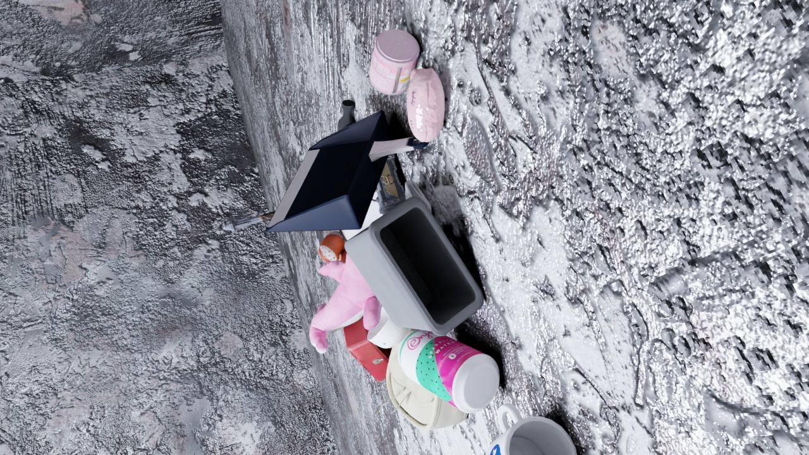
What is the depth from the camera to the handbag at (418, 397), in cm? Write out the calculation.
Opposite edges: (392, 347), (458, 423)
Real span parallel to the image plane ≈ 18.7 cm
Span in the image = √((458 − 392)² + (423 − 347)²) = 101 px
Focal length ≈ 580 px
Depth = focal length × real span ÷ span in the image = 580 × 18.7 ÷ 101 = 107.4 cm
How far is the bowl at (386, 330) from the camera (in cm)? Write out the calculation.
Opposite edges: (381, 308), (409, 331)
Real span parallel to the image plane ≈ 6.7 cm
Span in the image = √((409 − 381)² + (331 − 308)²) = 36 px
Depth = focal length × real span ÷ span in the image = 580 × 6.7 ÷ 36 = 107.9 cm
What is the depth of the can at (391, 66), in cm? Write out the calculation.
Opposite edges: (394, 29), (394, 95)
Real span parallel to the image plane ≈ 9.9 cm
Span in the image = 95 − 29 = 66 px
Depth = focal length × real span ÷ span in the image = 580 × 9.9 ÷ 66 = 87.0 cm
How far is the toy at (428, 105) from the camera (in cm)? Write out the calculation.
Opposite edges: (426, 68), (426, 142)
Real span parallel to the image plane ≈ 10.7 cm
Span in the image = 142 − 68 = 74 px
Depth = focal length × real span ÷ span in the image = 580 × 10.7 ÷ 74 = 83.9 cm
